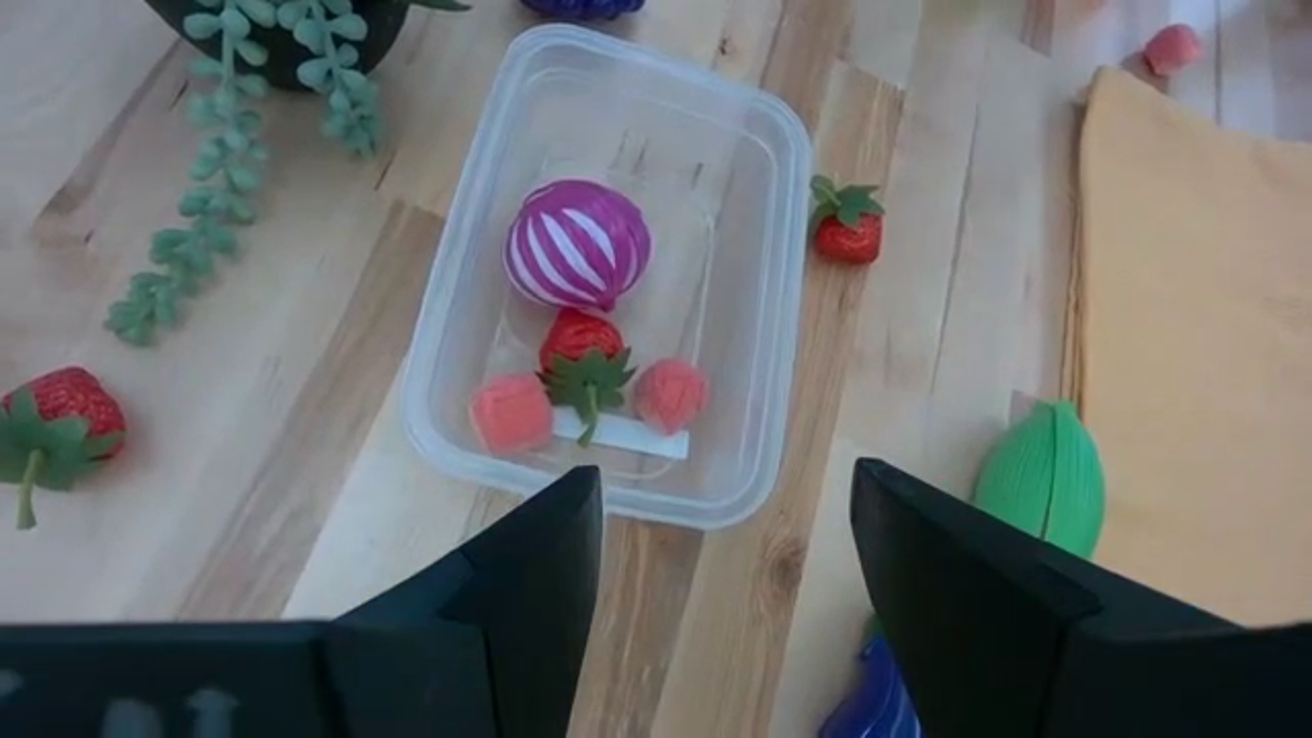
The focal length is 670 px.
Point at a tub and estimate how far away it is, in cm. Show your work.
Location: (611, 277)
Edges: (446, 233), (799, 326)
Apparent size = √((799 - 446)² + (326 - 233)²) = 365 px
True size ≈ 12.4 cm
Depth = focal length × true size / apparent size = 670 × 12.4 / 365 = 22.8 cm
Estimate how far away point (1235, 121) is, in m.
0.437
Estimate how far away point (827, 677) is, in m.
0.257
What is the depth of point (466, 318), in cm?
25.0
